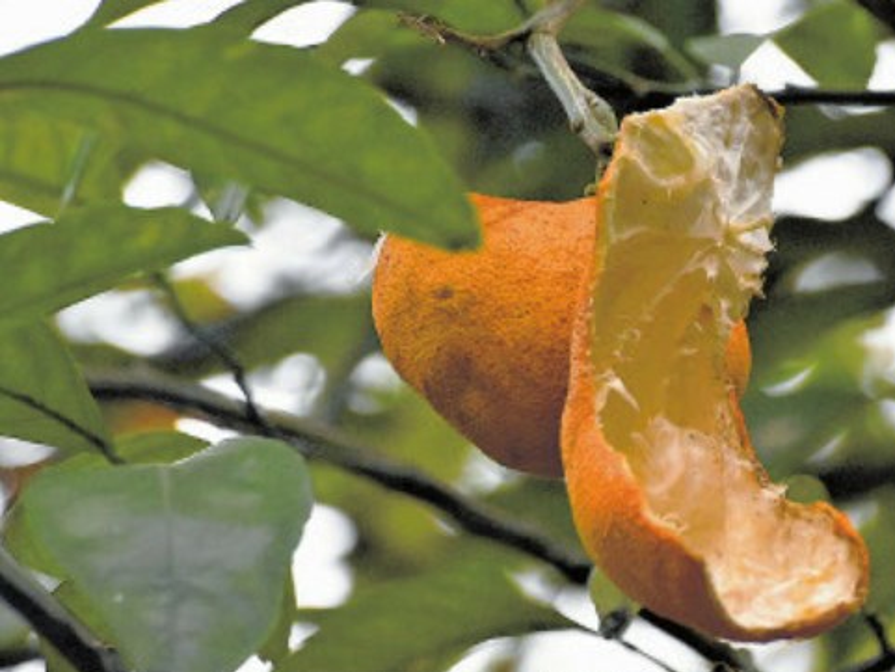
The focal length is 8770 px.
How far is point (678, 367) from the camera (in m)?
1.383
